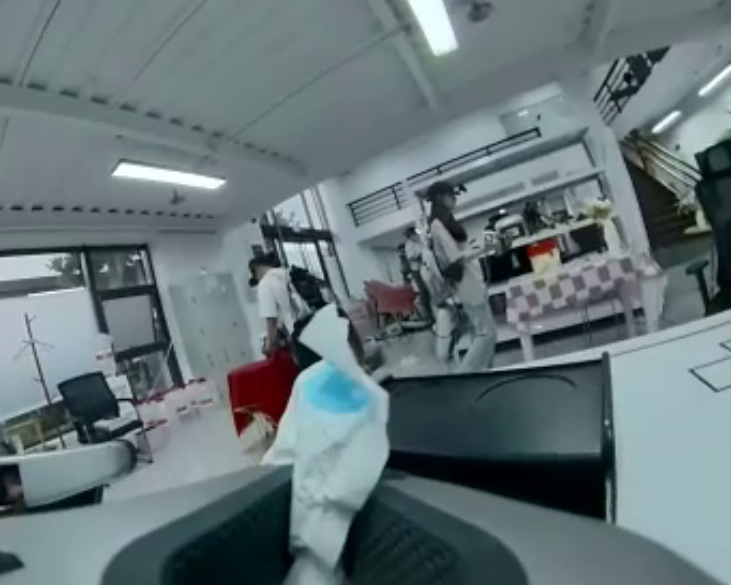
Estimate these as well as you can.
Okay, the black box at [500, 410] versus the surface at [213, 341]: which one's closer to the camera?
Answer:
That would be the black box at [500, 410].
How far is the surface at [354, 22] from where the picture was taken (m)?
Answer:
The surface at [354, 22] sits about 2.074 metres away.
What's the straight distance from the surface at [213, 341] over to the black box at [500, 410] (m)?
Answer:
Best guess: 4.472 metres.
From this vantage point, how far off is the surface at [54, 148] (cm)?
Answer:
Estimated at 191.7 centimetres.
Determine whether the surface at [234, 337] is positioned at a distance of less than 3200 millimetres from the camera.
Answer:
No
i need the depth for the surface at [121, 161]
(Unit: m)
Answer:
The surface at [121, 161] sits about 2.140 metres away.
